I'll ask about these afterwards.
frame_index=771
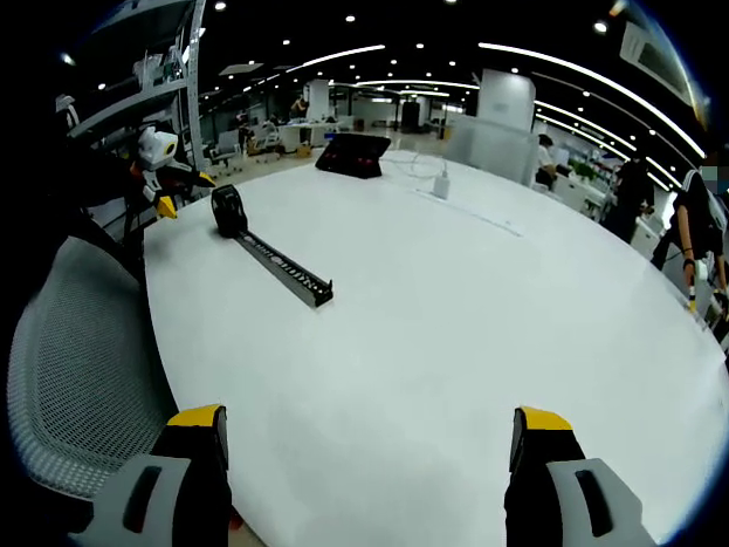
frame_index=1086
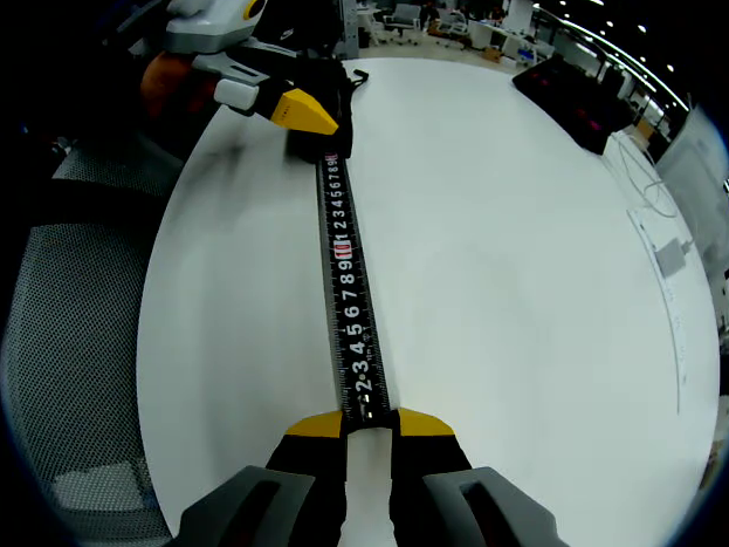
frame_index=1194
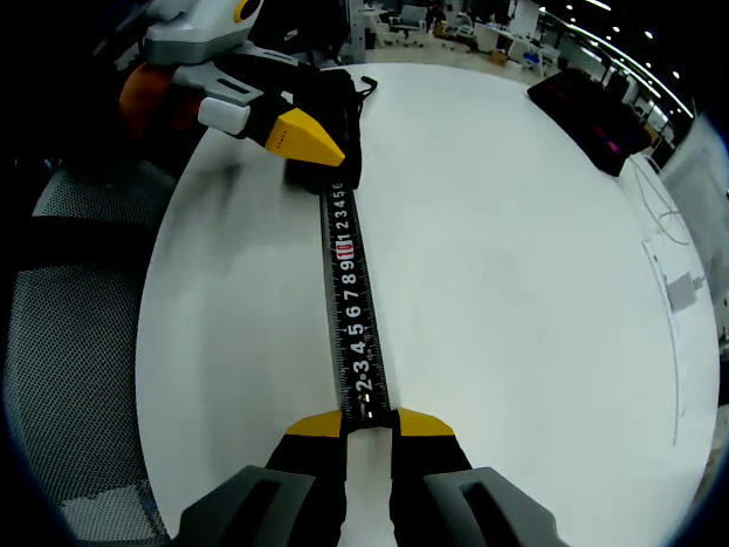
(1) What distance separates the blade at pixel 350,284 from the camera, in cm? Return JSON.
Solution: {"estimate_cm": 13.4}
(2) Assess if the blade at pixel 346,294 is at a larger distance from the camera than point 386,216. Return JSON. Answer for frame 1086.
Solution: {"estimate": false}
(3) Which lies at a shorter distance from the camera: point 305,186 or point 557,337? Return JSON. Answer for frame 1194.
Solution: {"estimate": "point 557,337"}
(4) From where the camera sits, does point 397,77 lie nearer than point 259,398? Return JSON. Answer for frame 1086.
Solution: {"estimate": false}
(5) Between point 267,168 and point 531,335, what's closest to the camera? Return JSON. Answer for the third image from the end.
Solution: {"estimate": "point 531,335"}
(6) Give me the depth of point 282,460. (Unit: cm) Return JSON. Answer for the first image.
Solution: {"estimate_cm": 13.3}
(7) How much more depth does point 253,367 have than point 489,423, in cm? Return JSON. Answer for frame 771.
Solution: {"estimate_cm": 4.5}
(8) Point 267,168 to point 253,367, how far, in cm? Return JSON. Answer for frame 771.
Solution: {"estimate_cm": 405.4}
